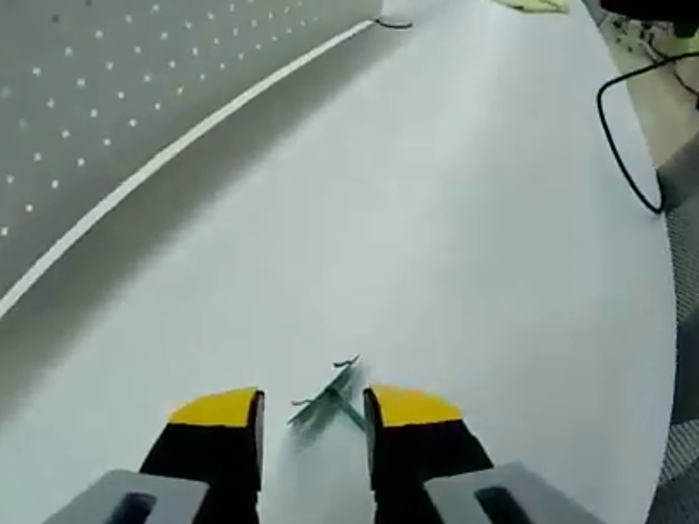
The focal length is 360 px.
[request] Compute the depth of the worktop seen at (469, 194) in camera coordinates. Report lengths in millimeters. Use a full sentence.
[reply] Looking through the camera, the worktop seen at (469, 194) is about 246 millimetres away.
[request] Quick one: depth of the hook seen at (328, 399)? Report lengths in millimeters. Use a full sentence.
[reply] Measured from the camera, the hook seen at (328, 399) is 164 millimetres away.
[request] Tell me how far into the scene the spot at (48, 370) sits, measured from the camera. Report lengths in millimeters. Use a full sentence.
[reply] From the lens, the spot at (48, 370) is about 160 millimetres away.
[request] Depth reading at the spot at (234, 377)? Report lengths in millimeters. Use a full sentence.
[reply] The camera's distance to the spot at (234, 377) comes out to 171 millimetres.
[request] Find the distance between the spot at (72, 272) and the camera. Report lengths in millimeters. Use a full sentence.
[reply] The distance between the lens and the spot at (72, 272) is 203 millimetres.
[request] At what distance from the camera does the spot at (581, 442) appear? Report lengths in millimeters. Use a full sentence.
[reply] The spot at (581, 442) has a depth from the camera of 144 millimetres.
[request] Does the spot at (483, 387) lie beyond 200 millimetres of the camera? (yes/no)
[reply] No.
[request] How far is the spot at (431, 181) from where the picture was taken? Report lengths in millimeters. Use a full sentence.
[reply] In camera coordinates, the spot at (431, 181) has a depth of 254 millimetres.
